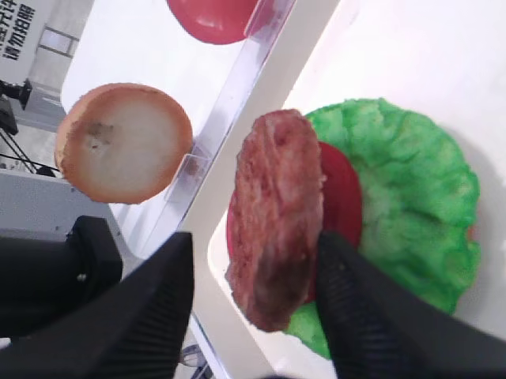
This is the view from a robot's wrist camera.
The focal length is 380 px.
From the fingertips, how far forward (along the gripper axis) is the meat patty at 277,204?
0.008 m
